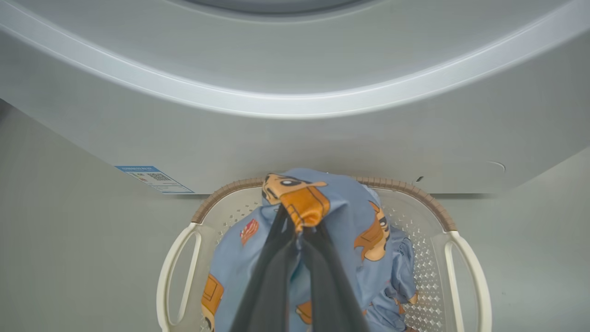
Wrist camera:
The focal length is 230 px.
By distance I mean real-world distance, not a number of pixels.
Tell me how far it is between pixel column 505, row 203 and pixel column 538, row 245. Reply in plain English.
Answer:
I get 9.0 cm.
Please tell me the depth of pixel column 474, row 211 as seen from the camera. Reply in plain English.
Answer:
The depth is 41.3 cm.
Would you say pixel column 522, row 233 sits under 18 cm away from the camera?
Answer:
No
